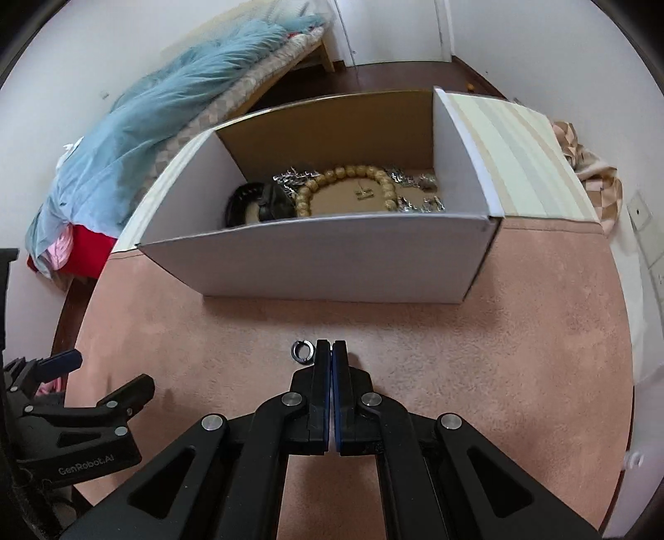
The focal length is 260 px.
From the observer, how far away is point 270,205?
153 mm

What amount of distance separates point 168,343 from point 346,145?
0.205 meters

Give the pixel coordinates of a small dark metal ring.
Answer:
(302, 352)

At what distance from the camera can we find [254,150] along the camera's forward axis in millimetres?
186

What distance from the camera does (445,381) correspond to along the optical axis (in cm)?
11.3

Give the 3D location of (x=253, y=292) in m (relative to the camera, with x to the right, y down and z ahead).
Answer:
(-0.047, 0.006, 0.154)

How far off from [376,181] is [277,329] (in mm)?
130

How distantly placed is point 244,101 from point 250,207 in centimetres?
65.1

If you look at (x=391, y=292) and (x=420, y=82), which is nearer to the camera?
(x=391, y=292)

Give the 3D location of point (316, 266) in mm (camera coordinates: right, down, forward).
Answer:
(-6, -7, 113)

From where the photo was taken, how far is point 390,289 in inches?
4.93

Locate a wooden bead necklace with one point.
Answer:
[348,174]

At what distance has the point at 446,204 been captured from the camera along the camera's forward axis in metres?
0.149

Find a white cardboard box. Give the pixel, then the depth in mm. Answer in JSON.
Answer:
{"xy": [332, 266], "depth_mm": 111}

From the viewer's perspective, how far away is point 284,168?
0.200m

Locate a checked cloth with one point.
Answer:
(589,170)

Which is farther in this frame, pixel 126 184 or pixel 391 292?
pixel 126 184

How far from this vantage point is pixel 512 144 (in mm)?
178

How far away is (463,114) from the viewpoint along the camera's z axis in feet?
0.706

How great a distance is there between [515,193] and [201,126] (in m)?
0.633

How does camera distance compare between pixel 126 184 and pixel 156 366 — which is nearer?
pixel 156 366
